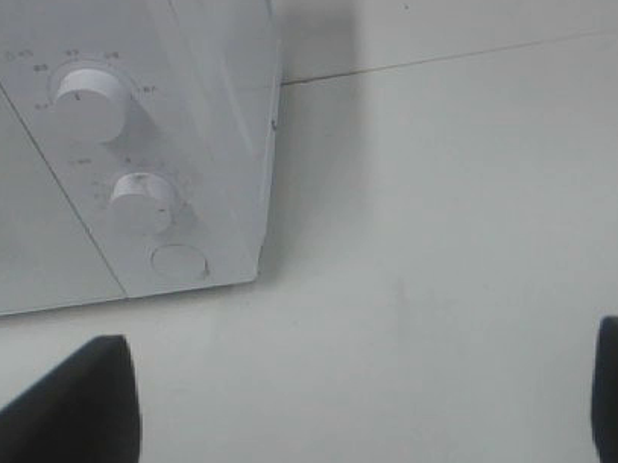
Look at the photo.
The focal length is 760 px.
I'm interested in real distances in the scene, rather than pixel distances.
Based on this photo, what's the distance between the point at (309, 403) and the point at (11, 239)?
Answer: around 0.185 m
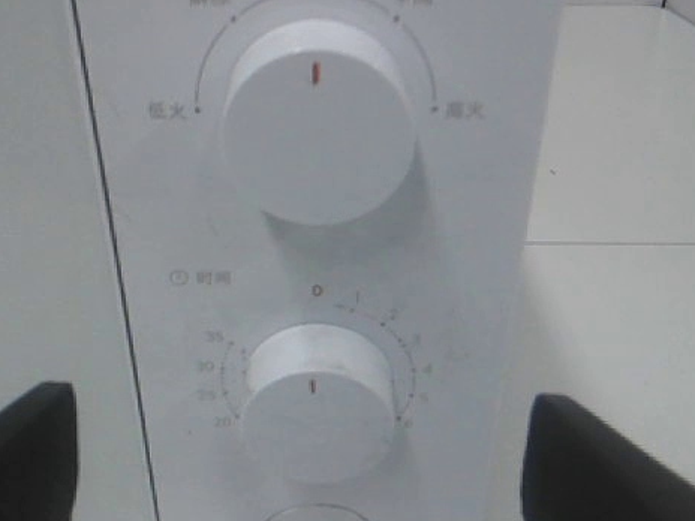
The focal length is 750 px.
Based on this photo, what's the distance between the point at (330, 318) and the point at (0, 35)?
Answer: around 0.093 m
